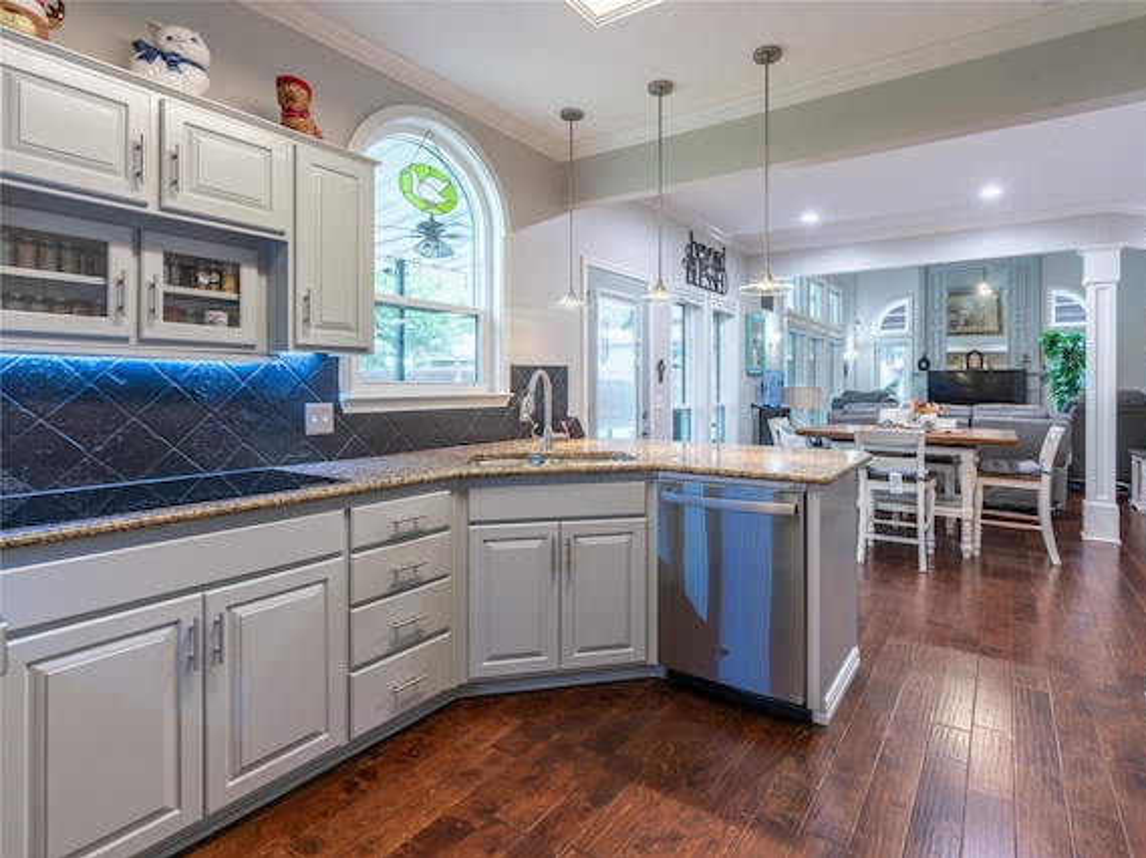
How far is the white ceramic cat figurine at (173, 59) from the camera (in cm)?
185.8
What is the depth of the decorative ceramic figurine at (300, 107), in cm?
217.4
